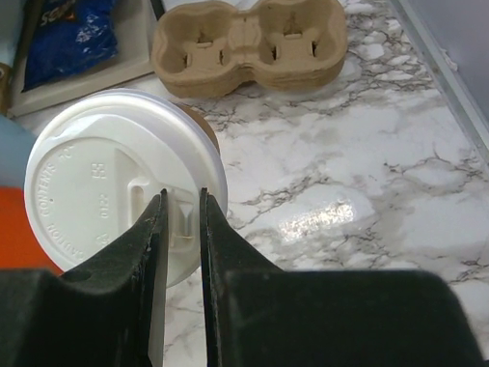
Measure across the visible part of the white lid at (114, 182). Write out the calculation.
Real size: about 8.4 cm
Edges: (27, 169), (227, 199)
Size in pixels = sqrt((227 - 27)^2 + (199 - 169)^2) = 202 px
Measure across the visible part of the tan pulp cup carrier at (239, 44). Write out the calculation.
Real size: about 21.3 cm
Edges: (153, 52), (346, 36)
Size in pixels = sqrt((346 - 153)^2 + (52 - 36)^2) = 194 px
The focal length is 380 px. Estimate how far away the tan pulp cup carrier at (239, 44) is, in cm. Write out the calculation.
Depth = focal length * real size / size in pixels = 380 * 21.3 / 194 = 41.7 cm
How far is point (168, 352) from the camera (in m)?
0.411
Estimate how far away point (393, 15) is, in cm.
47.4
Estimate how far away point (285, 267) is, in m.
0.410
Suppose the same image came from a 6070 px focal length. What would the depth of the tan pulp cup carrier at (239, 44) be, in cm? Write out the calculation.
Depth = focal length * real size / size in pixels = 6070 * 21.3 / 194 = 666.4 cm
